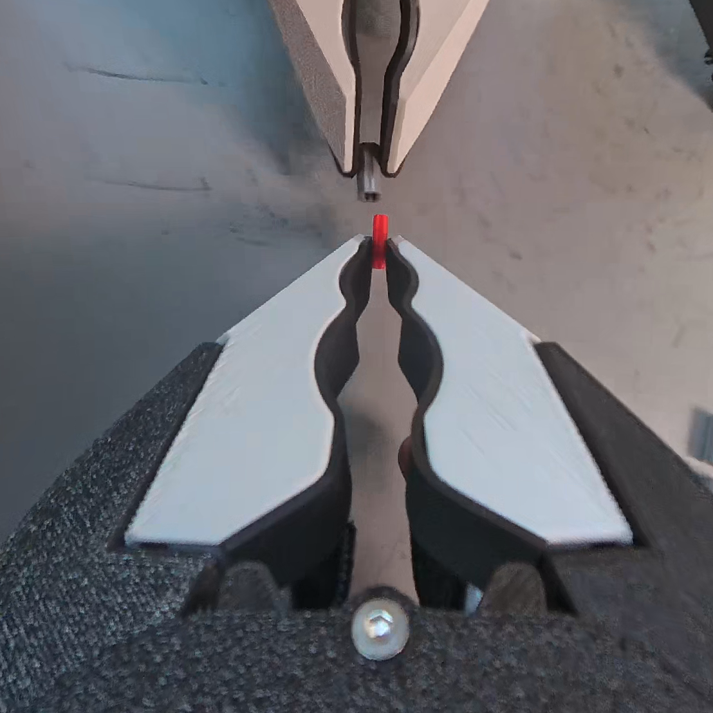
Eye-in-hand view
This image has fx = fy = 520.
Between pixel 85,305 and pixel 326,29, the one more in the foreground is pixel 326,29.
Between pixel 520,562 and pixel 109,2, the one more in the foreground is pixel 520,562.
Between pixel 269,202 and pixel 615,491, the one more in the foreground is pixel 615,491.
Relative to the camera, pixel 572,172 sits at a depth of 17.5 centimeters.
